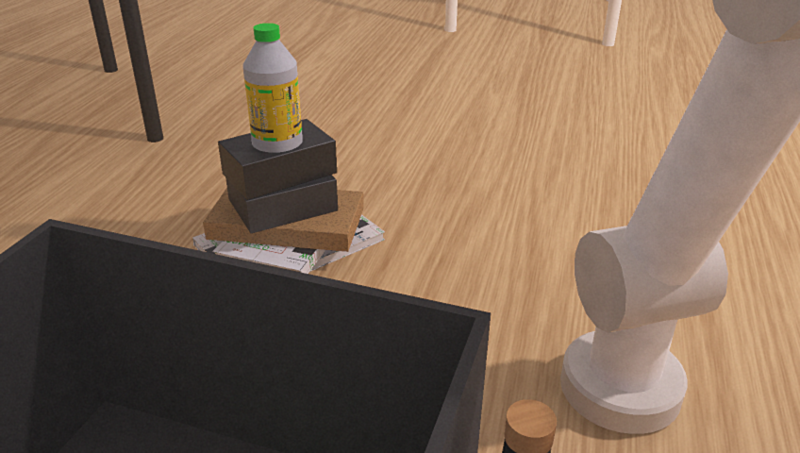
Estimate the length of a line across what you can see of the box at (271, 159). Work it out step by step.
Real size ≈ 14.8 cm
Opposite edges: (223, 172), (335, 144)
Size in pixels = √((335 - 223)² + (172 - 144)²) = 115 px
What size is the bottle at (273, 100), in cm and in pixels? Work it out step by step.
Real size ≈ 15.3 cm
Opposite edges: (265, 23), (279, 151)
Size in pixels = √((279 - 265)² + (151 - 23)²) = 129 px
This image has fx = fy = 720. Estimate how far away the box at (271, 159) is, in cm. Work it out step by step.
Distance from the camera = focal length × real size / size in pixels = 720 × 14.8 / 115 = 92.7 cm
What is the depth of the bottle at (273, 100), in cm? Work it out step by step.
Distance from the camera = focal length × real size / size in pixels = 720 × 15.3 / 129 = 85.4 cm
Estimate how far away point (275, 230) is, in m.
0.927
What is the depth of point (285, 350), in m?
0.617
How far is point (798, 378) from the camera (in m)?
0.785
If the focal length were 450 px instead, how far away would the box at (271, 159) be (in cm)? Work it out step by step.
Distance from the camera = focal length × real size / size in pixels = 450 × 14.8 / 115 = 57.9 cm
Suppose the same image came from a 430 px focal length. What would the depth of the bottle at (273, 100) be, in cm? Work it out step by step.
Distance from the camera = focal length × real size / size in pixels = 430 × 15.3 / 129 = 51.0 cm
